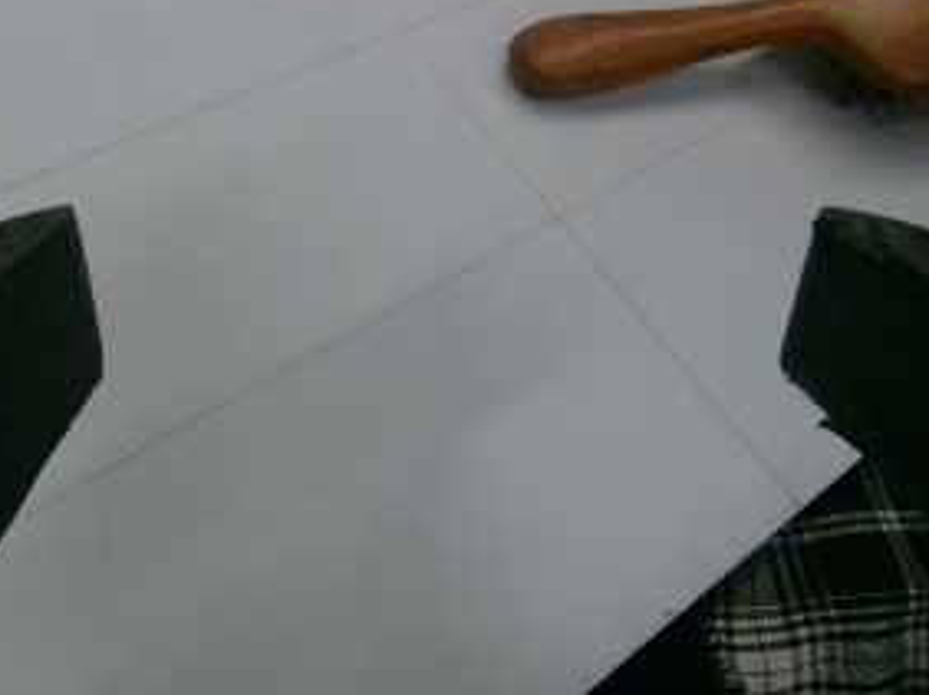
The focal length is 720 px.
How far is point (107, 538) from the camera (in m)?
0.169
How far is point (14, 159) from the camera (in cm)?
21.5
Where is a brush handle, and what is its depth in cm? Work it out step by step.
Location: (581, 54)
Opposite edges: (508, 61), (806, 31)
Span in the image = √((806 - 508)² + (61 - 31)²) = 300 px
Real span ≈ 10.2 cm
Distance from the camera = focal length · real span / span in the image = 720 · 10.2 / 300 = 24.5 cm
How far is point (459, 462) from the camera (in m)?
0.187
